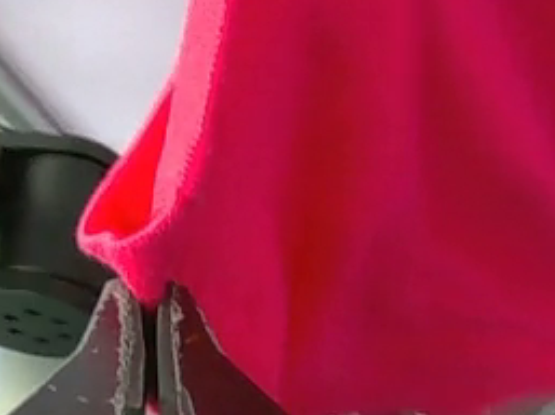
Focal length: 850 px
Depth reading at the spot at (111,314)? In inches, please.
4.8 inches
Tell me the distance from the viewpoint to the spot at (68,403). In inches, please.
3.5 inches
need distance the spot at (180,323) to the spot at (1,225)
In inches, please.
10.7 inches
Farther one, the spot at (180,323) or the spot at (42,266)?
the spot at (42,266)
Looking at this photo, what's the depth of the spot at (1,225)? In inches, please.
14.4 inches
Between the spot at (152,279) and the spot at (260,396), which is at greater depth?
the spot at (152,279)
